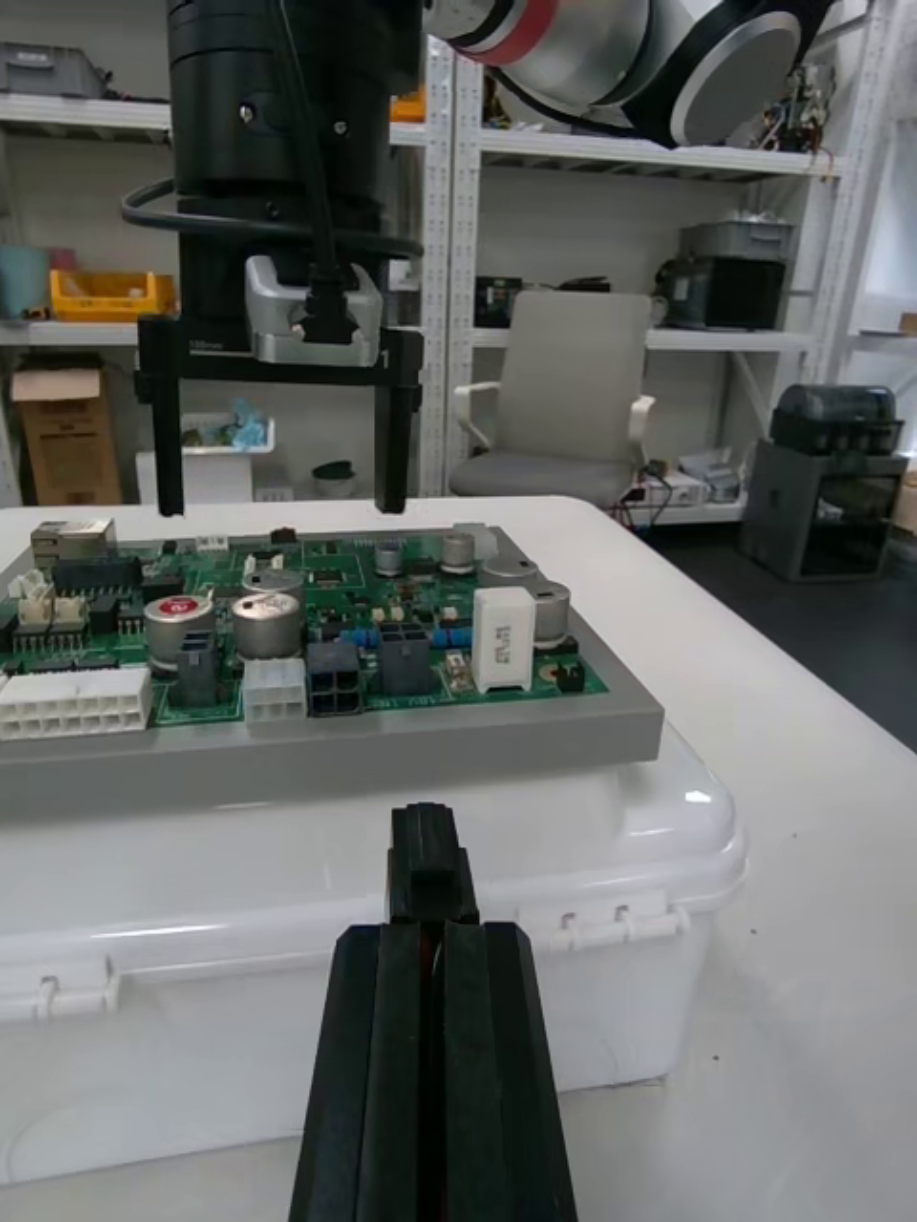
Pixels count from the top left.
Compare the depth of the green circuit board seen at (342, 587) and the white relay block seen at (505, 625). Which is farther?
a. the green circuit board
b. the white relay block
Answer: a. the green circuit board
